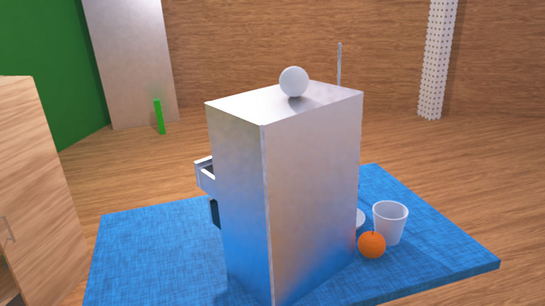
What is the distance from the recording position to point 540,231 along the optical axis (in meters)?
1.98

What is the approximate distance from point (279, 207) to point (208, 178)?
24.3cm

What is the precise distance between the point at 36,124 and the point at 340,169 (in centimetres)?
134.6

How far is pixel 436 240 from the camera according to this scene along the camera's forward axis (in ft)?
3.08

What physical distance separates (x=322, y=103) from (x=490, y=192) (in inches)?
84.88

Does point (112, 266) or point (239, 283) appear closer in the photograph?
point (239, 283)

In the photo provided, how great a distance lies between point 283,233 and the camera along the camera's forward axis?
68.5 centimetres

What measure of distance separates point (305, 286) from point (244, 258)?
14.6cm

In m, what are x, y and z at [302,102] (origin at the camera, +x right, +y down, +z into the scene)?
(0.054, -0.092, 0.673)

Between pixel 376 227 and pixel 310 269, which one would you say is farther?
pixel 376 227

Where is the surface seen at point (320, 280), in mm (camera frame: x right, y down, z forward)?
(105, 282, 815)

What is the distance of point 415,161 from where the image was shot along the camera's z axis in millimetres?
2790

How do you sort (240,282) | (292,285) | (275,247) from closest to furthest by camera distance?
(275,247) → (292,285) → (240,282)

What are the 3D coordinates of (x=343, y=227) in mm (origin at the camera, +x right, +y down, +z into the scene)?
(157, 165, 811)

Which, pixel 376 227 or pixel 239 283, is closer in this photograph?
pixel 239 283

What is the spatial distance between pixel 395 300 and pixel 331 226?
1038 mm

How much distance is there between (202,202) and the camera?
3.800ft

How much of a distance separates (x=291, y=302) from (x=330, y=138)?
0.35 m

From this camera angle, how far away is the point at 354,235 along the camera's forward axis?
849mm

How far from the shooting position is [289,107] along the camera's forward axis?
64.8 centimetres

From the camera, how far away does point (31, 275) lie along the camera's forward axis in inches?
59.90

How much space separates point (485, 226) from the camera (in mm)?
2035

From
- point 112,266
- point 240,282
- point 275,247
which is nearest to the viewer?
point 275,247
